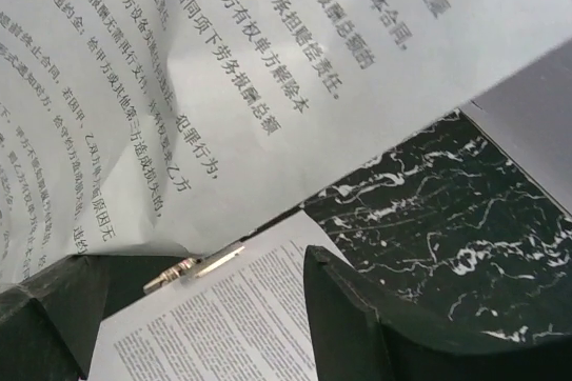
**Question:** side-to-side offset of the sheet at (57, 101) from fingertips
A: left: 4 centimetres B: right: 4 centimetres
**Answer:** A: left: 4 centimetres

**Question:** Please estimate how far the sheet at (57, 101) lies ahead of the gripper tips along its pointing axis.
A: 4 centimetres B: 2 centimetres
**Answer:** B: 2 centimetres

